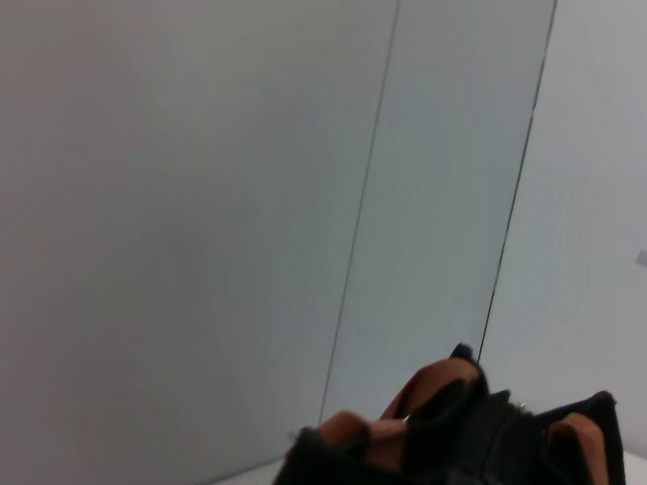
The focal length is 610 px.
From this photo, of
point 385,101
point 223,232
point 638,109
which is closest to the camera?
point 223,232

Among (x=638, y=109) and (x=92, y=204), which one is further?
(x=638, y=109)

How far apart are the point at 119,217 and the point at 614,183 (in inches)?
26.98

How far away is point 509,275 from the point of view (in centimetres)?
93.6

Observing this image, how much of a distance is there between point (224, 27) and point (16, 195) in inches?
7.59

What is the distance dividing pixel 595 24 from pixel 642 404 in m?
0.513

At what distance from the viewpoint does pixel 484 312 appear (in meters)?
0.967

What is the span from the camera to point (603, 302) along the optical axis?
33.74 inches

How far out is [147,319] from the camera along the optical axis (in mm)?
458

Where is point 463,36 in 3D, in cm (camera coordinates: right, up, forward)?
(17.5, 25.0, 74.3)

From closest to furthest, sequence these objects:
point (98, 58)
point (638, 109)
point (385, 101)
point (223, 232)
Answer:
point (98, 58) → point (223, 232) → point (385, 101) → point (638, 109)

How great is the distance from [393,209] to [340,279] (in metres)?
0.118

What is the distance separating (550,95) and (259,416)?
0.618 m

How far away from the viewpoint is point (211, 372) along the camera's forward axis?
20.63 inches

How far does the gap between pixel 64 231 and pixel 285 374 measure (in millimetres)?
281

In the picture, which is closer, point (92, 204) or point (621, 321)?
point (92, 204)

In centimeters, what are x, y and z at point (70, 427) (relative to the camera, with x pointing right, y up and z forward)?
(-17.1, -12.7, 43.1)

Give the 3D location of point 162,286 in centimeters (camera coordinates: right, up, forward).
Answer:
(-11.6, -3.1, 46.2)

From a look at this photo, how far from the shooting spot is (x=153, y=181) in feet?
1.433

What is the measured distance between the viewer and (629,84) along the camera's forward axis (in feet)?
2.695

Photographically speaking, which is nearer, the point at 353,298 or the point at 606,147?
the point at 353,298

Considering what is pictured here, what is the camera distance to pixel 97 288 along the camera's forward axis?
1.384 feet

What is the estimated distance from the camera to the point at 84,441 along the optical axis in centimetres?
44.2
